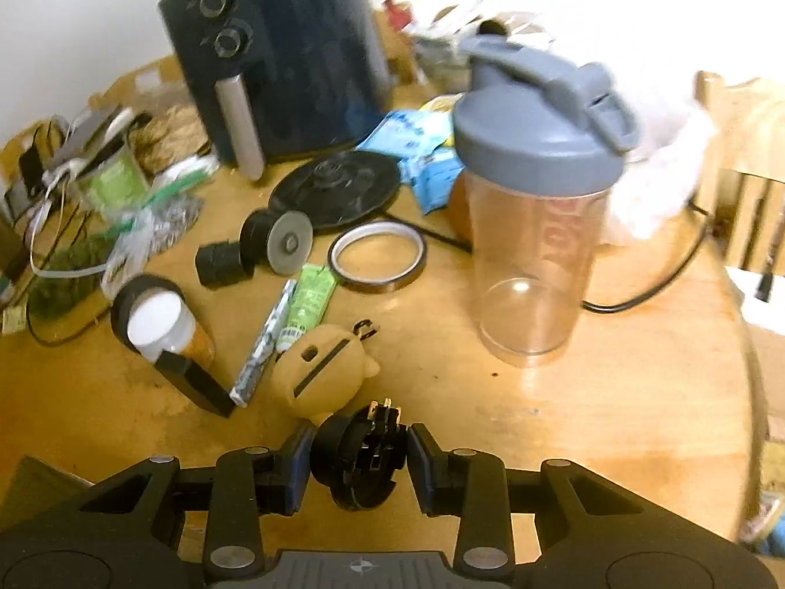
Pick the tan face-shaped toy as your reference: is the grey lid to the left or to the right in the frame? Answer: Right.
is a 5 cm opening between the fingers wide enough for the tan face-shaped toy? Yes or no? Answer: No.
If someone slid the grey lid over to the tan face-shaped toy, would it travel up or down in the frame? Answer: Down.
